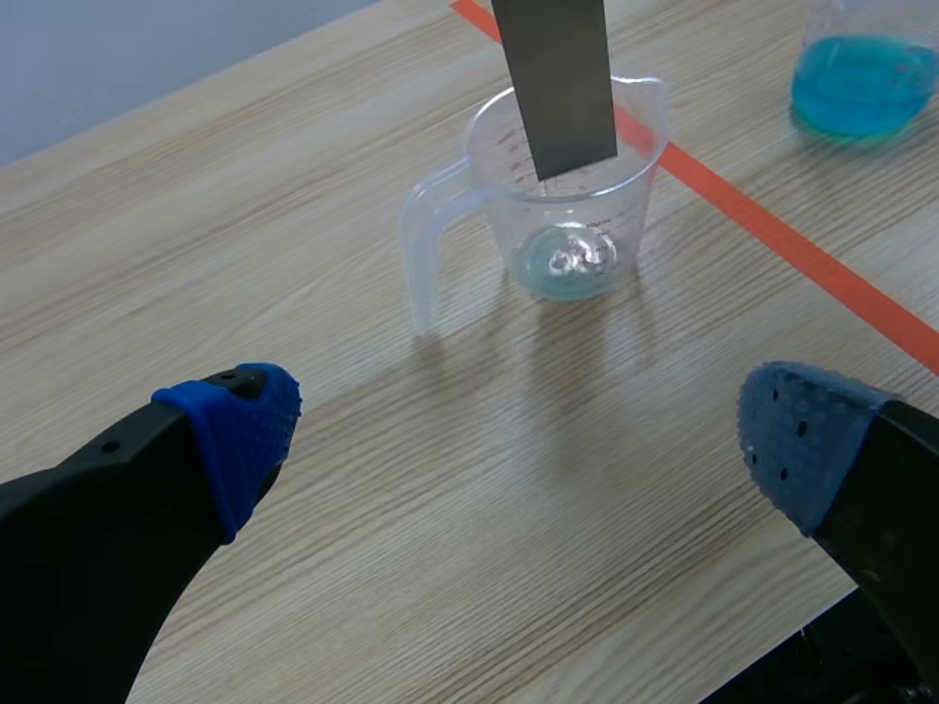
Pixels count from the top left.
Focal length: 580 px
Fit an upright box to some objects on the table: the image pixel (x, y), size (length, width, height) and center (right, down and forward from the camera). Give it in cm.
- clear plastic measuring cup: [572, 235], [12.9, 8.5, 8.8], [3.2, -7.3, 29.9] cm

